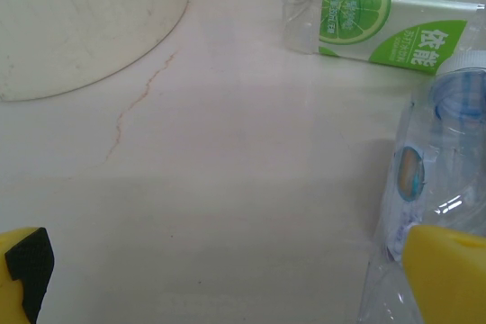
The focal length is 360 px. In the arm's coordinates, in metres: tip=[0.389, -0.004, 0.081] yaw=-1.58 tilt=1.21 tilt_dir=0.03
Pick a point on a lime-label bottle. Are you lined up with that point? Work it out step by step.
Lime-label bottle: at (382, 5)
Spot straight below the gripper: (244, 312)
Error right in the image ≈ 0.083 m
Error up in the image ≈ 0.128 m
Image right, in the arm's axes = (cos(yaw), sin(yaw)) = (cos(-1.58), sin(-1.58)) = (-0.009, -1.000)
Image up, in the arm's axes = (-sin(yaw), cos(yaw)) = (1.000, -0.009)
Move = error right × image right + error up × image up = 0.083 × (-0.009, -1.000) + 0.128 × (1.000, -0.009) = (0.127, -0.084) m
Target = tip + move = (0.389, -0.004) + (0.127, -0.084) = (0.516, -0.088) m
Distance to move = √(0.127² + (-0.084)²) = 0.152 m
Lined up (within 0.02 m)? 0.152 ≥ 0.02, so no
